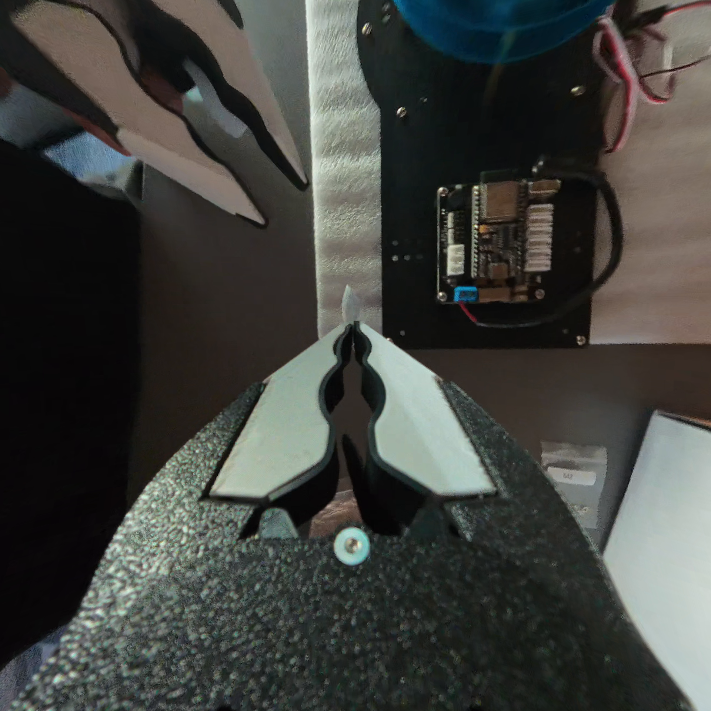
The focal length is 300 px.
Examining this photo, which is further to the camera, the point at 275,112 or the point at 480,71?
the point at 480,71

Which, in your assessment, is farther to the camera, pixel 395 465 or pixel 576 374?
pixel 576 374

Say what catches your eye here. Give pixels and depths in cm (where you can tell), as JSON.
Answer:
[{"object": "small clear plastic bag", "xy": [349, 304]}, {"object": "white foam sheet", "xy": [346, 154], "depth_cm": 20.7}, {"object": "black baseplate", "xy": [416, 192], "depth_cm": 19.6}]

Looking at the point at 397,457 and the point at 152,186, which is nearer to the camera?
the point at 397,457

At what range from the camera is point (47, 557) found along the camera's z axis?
0.193 m

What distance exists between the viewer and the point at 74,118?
0.514ft

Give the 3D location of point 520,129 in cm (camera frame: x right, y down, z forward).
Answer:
(10.2, -14.0, 18.4)

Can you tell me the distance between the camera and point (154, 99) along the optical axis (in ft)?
0.401

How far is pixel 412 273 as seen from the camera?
0.661ft

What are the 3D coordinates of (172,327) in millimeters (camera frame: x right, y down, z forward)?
(-148, -23, 242)

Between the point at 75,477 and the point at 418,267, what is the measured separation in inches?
10.77

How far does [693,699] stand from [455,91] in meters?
0.350

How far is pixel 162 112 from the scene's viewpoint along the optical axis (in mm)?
123

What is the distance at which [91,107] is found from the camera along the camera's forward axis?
115mm

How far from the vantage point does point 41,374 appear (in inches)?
6.96

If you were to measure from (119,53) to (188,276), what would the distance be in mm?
138

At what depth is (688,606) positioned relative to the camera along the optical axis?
155 mm

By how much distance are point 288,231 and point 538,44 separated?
0.167 meters
